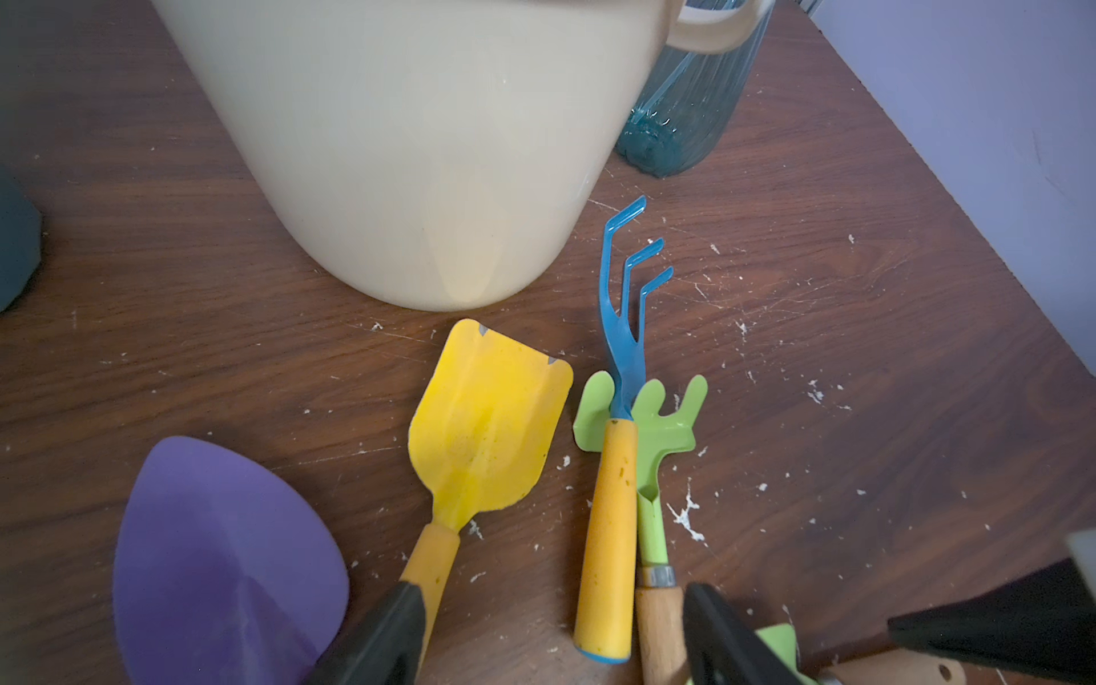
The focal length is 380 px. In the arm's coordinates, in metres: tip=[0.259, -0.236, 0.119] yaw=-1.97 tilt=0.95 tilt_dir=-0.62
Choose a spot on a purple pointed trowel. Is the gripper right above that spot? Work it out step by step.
Purple pointed trowel: at (230, 572)
Where the gripper would land: (488, 576)
Offset right in the image ≈ -0.106 m
Offset up in the image ≈ 0.003 m
Image right, in the arm's axes = (cos(yaw), sin(yaw)) = (cos(-1.97), sin(-1.97)) = (-0.389, -0.921)
Image up, in the arm's axes = (-sin(yaw), cos(yaw)) = (0.921, -0.389)
Move = offset right * image right + offset up * image up = -0.106 * (-0.389, -0.921) + 0.003 * (0.921, -0.389) = (0.044, 0.096) m
Goal = tip + move = (0.259, -0.236) + (0.044, 0.096) = (0.303, -0.140) m
Length of the move = sqrt(0.044^2 + 0.096^2) = 0.106 m
Lined up (within 0.02 m)? 0.106 >= 0.02, so no
